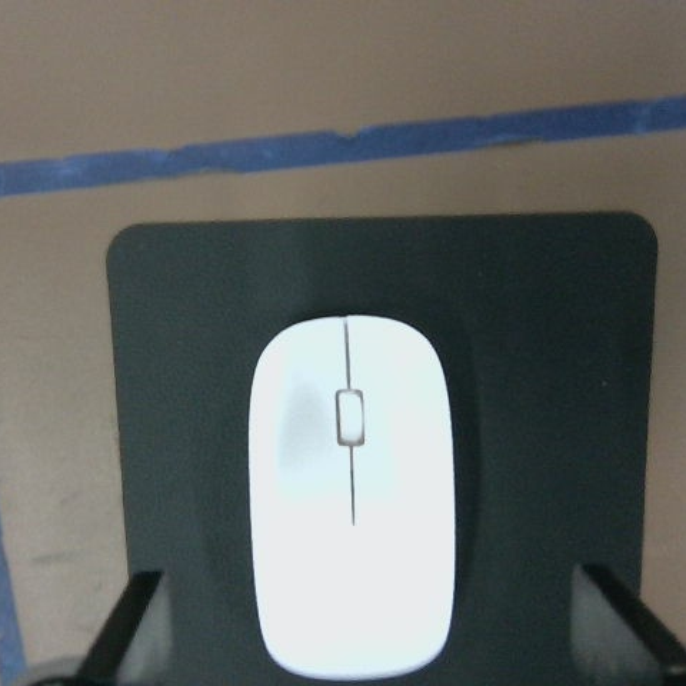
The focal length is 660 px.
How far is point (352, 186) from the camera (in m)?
0.198
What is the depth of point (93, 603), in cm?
21.6
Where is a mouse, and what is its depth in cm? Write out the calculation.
Location: (350, 446)
Endpoints: (249, 500), (453, 494)
Size in the image = √((453 - 249)² + (500 - 494)²) = 204 px
True size ≈ 6.0 cm
Depth = focal length · true size / size in the image = 660 · 6.0 / 204 = 19.4 cm
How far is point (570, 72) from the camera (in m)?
0.194
